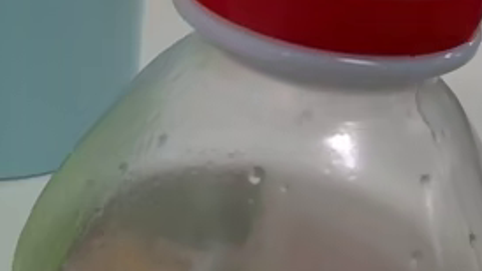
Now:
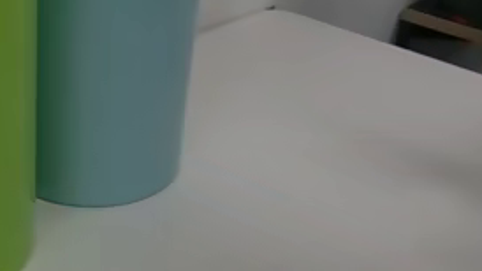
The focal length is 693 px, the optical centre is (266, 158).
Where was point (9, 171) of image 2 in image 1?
out of view
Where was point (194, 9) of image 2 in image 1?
out of view
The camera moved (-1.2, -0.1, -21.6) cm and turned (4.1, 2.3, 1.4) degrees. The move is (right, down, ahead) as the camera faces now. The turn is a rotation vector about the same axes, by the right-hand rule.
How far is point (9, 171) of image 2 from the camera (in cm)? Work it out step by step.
In image 1: out of view, so can't triangulate
Estimated depth: about 41.9 cm
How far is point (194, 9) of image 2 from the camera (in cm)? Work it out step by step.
In image 1: out of view, so can't triangulate
Estimated depth: about 52.3 cm
